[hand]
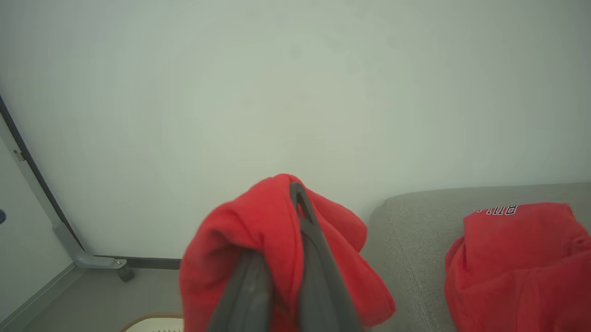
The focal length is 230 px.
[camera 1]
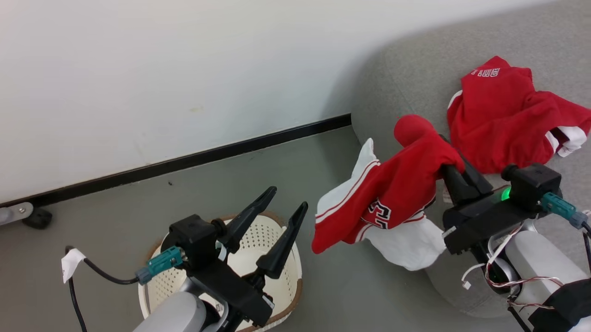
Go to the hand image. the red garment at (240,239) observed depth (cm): 7.1
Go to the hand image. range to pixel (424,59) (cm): 43.4
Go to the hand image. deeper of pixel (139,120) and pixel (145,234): pixel (145,234)
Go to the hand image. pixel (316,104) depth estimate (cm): 50.7
